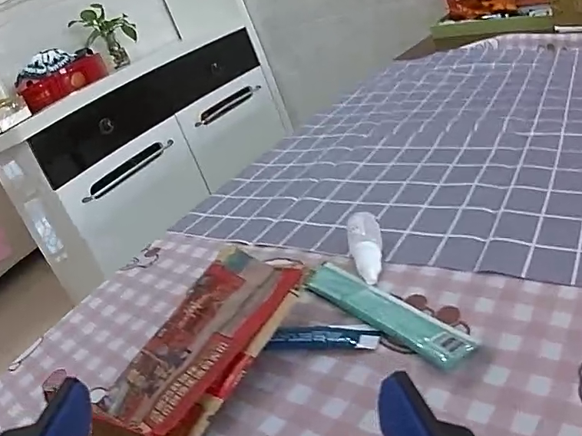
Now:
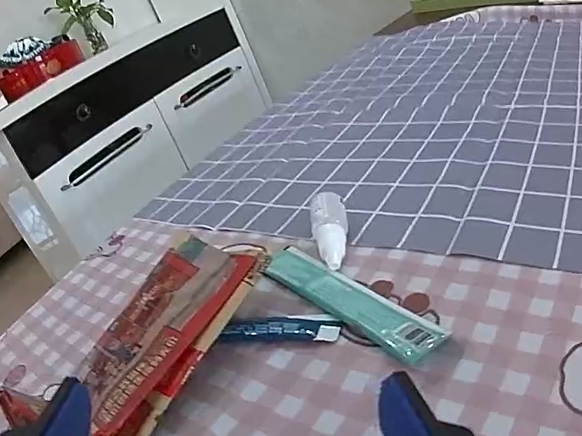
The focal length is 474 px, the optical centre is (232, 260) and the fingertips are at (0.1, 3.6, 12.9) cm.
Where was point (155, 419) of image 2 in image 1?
[207, 420]
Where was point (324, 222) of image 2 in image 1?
[361, 240]
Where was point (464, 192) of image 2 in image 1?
[488, 214]
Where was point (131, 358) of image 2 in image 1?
[181, 363]
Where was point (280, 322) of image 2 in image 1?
[323, 331]
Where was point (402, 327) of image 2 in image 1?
[436, 336]
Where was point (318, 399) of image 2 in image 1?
[361, 401]
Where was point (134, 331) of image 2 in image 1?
[183, 338]
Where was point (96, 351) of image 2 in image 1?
[143, 355]
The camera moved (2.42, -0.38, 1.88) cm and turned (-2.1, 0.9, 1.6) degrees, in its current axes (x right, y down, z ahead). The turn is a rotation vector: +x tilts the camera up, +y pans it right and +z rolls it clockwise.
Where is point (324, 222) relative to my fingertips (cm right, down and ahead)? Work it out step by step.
Match in image 1: (361, 240)
Lens distortion: too large to triangulate
Estimated depth ≈ 30.4 cm
Right of the camera = (x - centre x) * depth / focal length = (324 - 232) * 30.4 / 474 = 5.9 cm
Down from the camera = (y - centre y) * depth / focal length = (222 - 260) * 30.4 / 474 = -2.4 cm
Offset = (right, down, depth) - fingertips = (5.9, -2.4, 30.4) - (0.1, 3.6, 12.9) = (5.8, -6.0, 17.5) cm
Would closing now pinch that exact spot? no
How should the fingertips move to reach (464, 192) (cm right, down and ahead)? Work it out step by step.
Match in image 1: (488, 214)
Lens distortion: too large to triangulate
Estimated depth ≈ 30.1 cm
Right of the camera ≈ 16.2 cm
Down from the camera ≈ -4.8 cm
Offset = (right, down, depth) - fingertips = (16.2, -4.8, 30.1) - (0.1, 3.6, 12.9) = (16.1, -8.4, 17.2) cm
Would closing now pinch that exact spot? no
